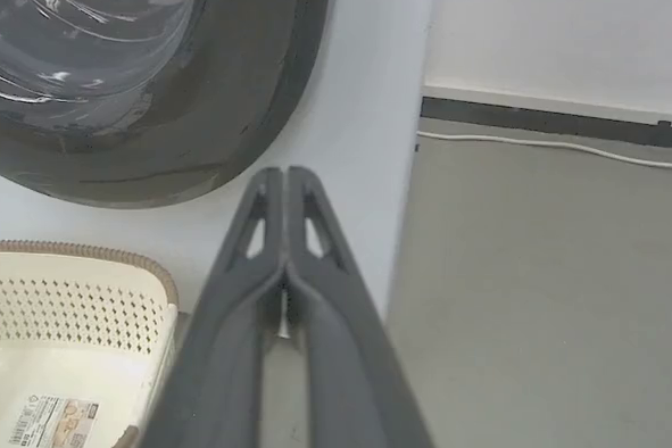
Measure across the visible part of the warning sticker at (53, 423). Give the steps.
Physical span ~ 8.2 cm
Endpoints: (17, 419), (91, 428)
Span in pixels = sqrt((91 - 17)**2 + (428 - 419)**2) = 75 px
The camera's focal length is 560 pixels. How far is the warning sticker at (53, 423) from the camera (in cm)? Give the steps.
Distance from the camera = focal length * physical span / span in pixels = 560 * 8.2 / 75 = 61.2 cm
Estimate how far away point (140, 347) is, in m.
0.64
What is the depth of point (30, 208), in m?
0.63
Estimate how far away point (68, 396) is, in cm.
60.8
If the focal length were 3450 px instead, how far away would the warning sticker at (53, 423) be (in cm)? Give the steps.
Distance from the camera = focal length * physical span / span in pixels = 3450 * 8.2 / 75 = 377.2 cm
